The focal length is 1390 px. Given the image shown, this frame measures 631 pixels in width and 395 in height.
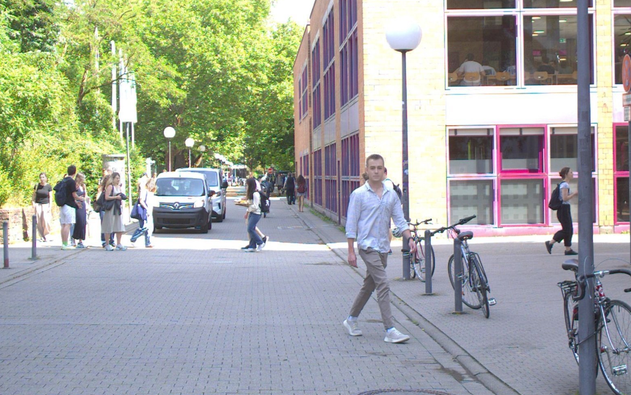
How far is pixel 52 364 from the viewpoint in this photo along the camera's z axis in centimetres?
1187

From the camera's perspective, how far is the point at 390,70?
3422cm

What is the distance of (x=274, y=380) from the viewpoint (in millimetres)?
11015

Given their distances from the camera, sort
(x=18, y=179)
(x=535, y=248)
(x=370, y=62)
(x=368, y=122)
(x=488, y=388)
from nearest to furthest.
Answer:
1. (x=488, y=388)
2. (x=535, y=248)
3. (x=18, y=179)
4. (x=368, y=122)
5. (x=370, y=62)

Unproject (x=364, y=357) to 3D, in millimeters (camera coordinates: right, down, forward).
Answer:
(443, 1447, 12707)

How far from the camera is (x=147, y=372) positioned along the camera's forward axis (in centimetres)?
1150

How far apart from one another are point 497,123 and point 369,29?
4758 millimetres

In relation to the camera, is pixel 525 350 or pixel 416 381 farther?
pixel 525 350

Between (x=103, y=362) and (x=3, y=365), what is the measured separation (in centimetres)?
87

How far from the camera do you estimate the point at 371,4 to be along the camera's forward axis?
3993 centimetres

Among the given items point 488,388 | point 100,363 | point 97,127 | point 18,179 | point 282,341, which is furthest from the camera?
point 97,127

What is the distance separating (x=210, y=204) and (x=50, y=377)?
97.4 ft

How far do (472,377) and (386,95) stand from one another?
23.1 metres

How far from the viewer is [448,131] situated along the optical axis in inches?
1350

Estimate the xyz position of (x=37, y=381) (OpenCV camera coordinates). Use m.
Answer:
(-2.19, 1.43, 10.92)

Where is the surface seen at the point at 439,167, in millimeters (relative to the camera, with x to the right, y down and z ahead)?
(3050, -730, 34293)

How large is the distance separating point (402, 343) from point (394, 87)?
2137cm

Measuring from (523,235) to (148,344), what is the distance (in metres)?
22.0

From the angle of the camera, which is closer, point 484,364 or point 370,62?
point 484,364

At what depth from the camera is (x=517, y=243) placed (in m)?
32.2

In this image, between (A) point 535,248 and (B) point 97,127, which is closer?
(A) point 535,248

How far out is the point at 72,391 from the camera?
10.4m

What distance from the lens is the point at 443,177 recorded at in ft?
113
